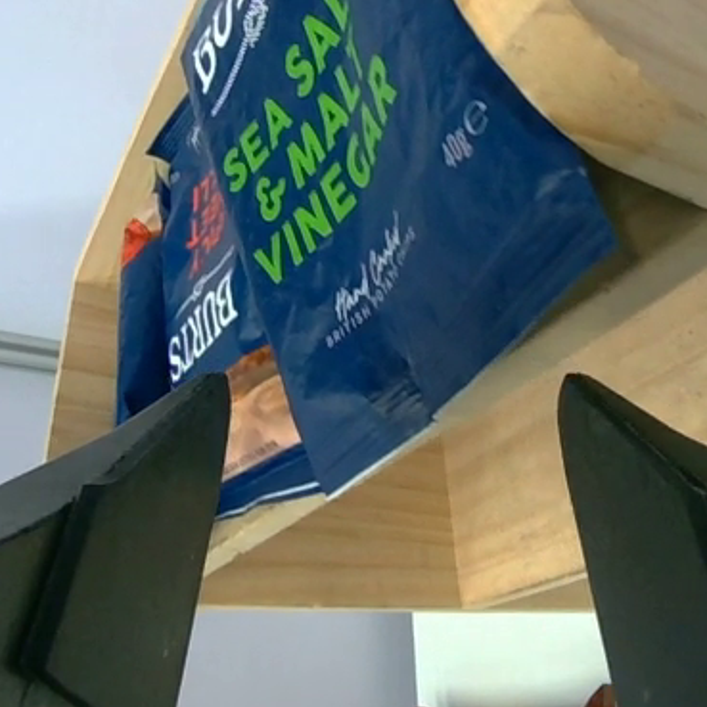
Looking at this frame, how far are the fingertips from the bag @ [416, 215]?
approx. 3.6 centimeters
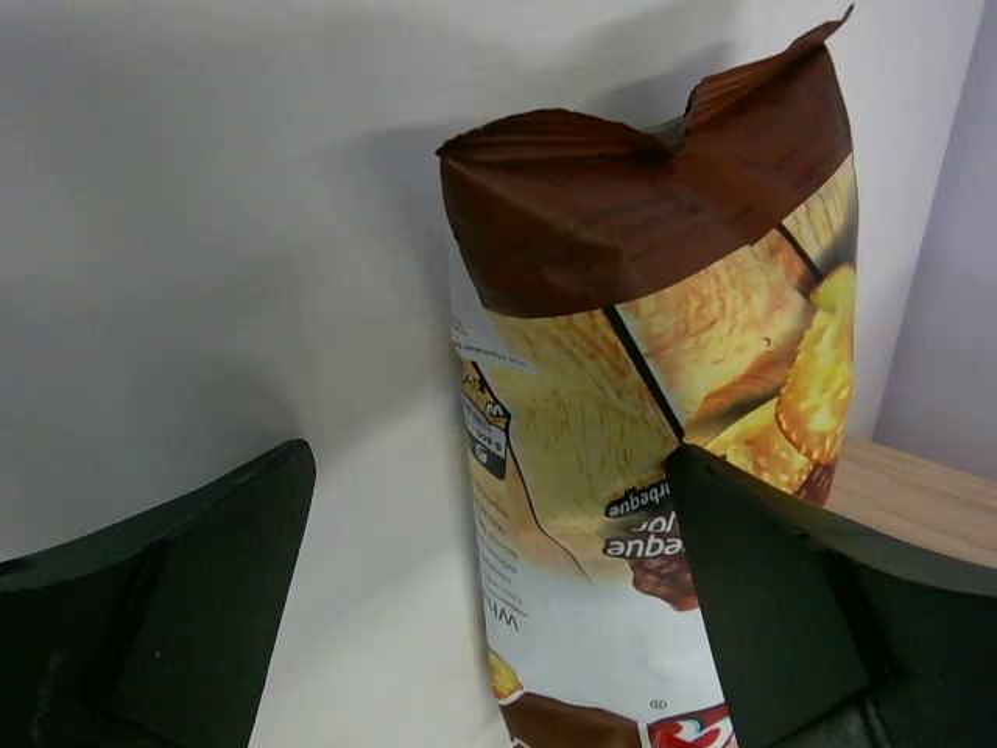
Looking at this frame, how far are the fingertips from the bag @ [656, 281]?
approx. 5.8 centimeters
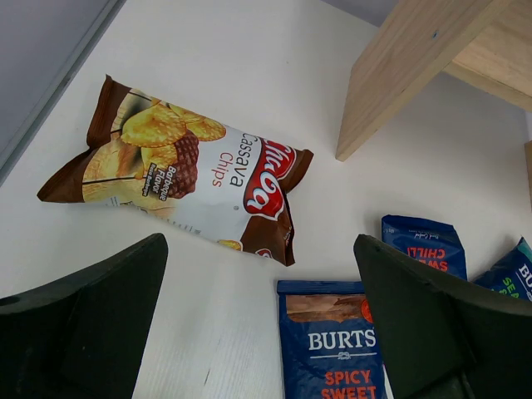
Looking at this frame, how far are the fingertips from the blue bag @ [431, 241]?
approx. 36.9 centimeters
